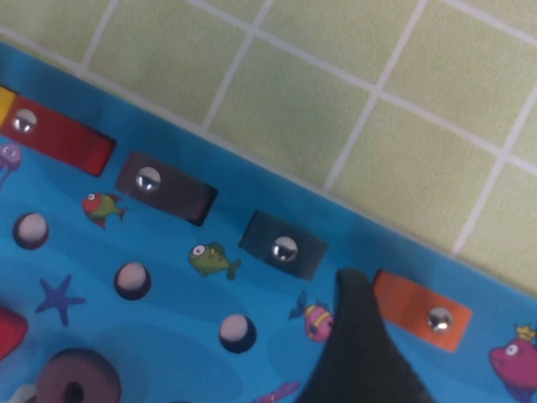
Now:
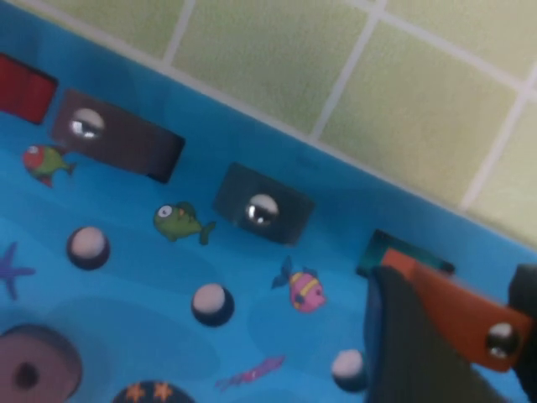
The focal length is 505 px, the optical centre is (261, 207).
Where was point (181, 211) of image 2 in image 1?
[212, 250]
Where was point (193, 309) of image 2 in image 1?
[220, 336]
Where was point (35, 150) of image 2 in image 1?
[93, 197]
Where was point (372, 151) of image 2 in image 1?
[374, 203]
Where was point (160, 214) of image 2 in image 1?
[195, 252]
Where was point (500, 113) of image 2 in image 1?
[482, 173]
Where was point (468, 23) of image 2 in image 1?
[453, 100]
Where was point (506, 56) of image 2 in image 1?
[485, 127]
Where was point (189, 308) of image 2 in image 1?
[216, 336]
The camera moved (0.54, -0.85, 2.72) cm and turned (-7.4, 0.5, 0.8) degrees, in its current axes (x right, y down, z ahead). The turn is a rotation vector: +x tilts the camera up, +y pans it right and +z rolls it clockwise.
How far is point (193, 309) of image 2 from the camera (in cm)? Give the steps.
Same point in image 1: (220, 336)
Lens distortion: small
Corrected for the turn = (220, 336) rotated by (7.4, -0.5, -0.8) degrees = (218, 269)
Parallax in y = 269 - 309 = -40 px
Pixels from centre = 269 - 207 = 62 px
Depth = (focal length * move down - pixels from centre * move ahead) / parallax = (505 * (-0.85) - 62 * 2.72) / (-40) = (-429.25 - 168.64) / (-40) = -597.89 / (-40) = 14.9 cm
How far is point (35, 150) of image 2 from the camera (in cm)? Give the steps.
Same point in image 1: (93, 197)
Lens distortion: small
Corrected for the turn = (93, 197) rotated by (7.4, -0.5, -0.8) degrees = (86, 134)
Parallax in x = 86 - 35 = 51 px
Pixels from centre = 86 - 261 = -175 px
Depth = (focal length * move right - pixels from centre * move ahead) / parallax = (505 * 0.54 - (-175) * 2.72) / 51 = (272.7 - (-476)) / 51 = 748.7 / 51 = 14.7 cm
